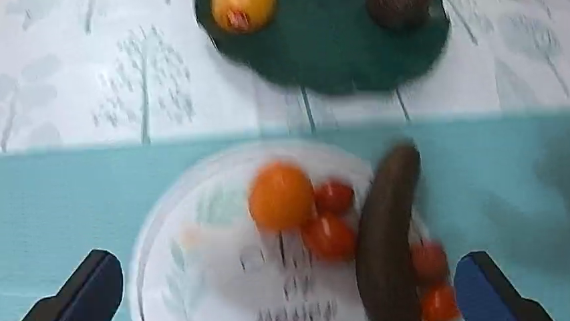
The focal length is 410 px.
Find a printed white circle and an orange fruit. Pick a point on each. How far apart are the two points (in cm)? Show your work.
Printed white circle: at (213, 283), depth ≈ 24.4 cm
Orange fruit: at (280, 195), depth ≈ 23.9 cm
Gap across the image ≈ 7.1 cm
Depth gap = 24.4 - 23.9 = 0.5 cm
Straight-line distance = √(gap across the image² + depth gap²) = √(7.1² + 0.5²) = 7.1 cm
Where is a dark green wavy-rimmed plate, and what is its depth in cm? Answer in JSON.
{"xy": [321, 41], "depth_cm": 35.6}
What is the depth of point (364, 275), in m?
0.230
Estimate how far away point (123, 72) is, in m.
0.330
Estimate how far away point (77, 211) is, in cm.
26.0
